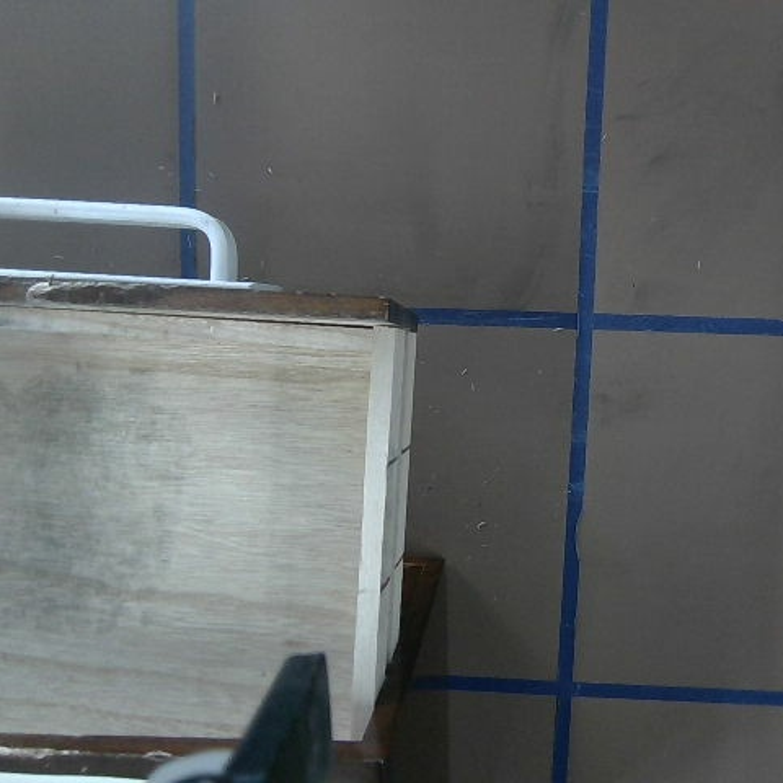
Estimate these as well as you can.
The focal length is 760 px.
### To point the jaws dead-on at the white handle, how much should they move horizontally and vertically in the tool frame in mm?
left by 208 / up by 119

### Tell me the along-axis distance from the gripper's tips to the white handle. Use mm. Digits only.
178

